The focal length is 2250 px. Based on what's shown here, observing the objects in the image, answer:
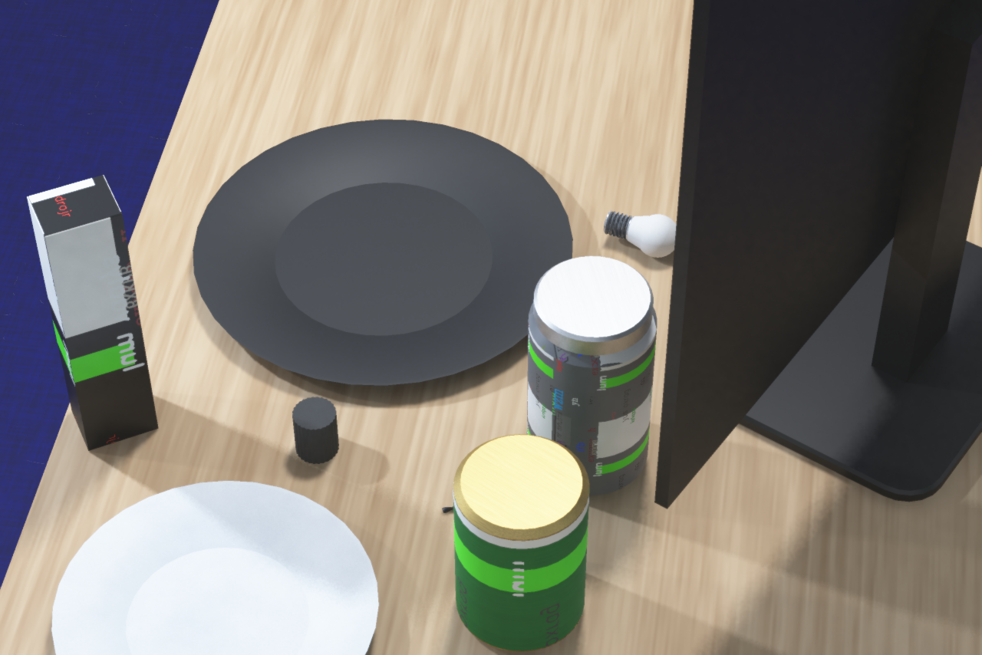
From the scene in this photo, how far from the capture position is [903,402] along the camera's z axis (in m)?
1.390

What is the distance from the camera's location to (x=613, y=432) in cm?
130.6

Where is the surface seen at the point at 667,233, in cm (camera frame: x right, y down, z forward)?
(11.6, -6.2, 147.3)

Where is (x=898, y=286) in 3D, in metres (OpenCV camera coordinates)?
(0.245, -0.025, 1.352)

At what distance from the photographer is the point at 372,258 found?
4.878 feet

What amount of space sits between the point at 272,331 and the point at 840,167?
0.411 m

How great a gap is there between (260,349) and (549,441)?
256mm

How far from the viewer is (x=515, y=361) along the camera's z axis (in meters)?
1.428

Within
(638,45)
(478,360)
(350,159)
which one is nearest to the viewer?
(478,360)

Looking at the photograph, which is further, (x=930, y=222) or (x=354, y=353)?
(x=354, y=353)

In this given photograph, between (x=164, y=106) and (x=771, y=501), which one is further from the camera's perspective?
(x=164, y=106)

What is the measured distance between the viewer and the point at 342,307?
1456 millimetres

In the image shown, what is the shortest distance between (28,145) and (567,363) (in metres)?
1.475

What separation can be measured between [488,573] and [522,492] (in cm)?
5.0

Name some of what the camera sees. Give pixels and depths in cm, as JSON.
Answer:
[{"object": "box", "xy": [94, 310], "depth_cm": 129.8}, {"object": "jar", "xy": [593, 366], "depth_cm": 126.2}]

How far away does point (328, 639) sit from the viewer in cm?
126.7

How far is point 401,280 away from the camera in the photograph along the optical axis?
147.2 cm

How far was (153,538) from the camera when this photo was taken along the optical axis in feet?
4.321
